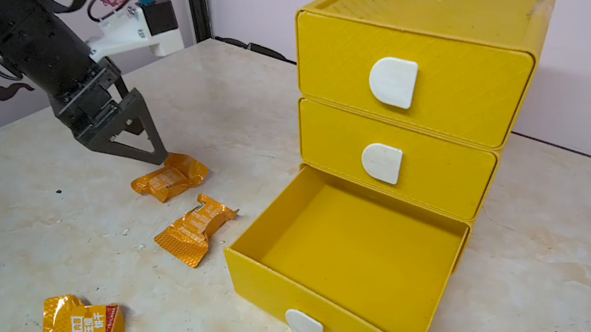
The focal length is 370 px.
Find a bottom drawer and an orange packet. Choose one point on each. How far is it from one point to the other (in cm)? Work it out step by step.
Bottom drawer: pixel (344, 254), depth ~ 41.7 cm
Orange packet: pixel (184, 238), depth ~ 42.4 cm
Difference across the image ~ 18.4 cm
Depth difference = 42.4 - 41.7 = 0.7 cm
Distance = sqrt(difference across the image**2 + depth difference**2) = sqrt(18.4**2 + 0.7**2) = 18.4 cm
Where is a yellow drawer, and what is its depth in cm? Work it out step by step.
Location: (421, 42)
Edge pixels: (306, 6), (535, 66)
Apparent span = sqrt((535 - 306)**2 + (66 - 6)**2) = 237 px
Physical span ~ 18.2 cm
Depth = focal length * physical span / apparent span = 370 * 18.2 / 237 = 28.4 cm
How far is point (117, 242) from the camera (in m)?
0.431
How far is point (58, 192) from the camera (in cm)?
49.3
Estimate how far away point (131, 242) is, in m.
0.433
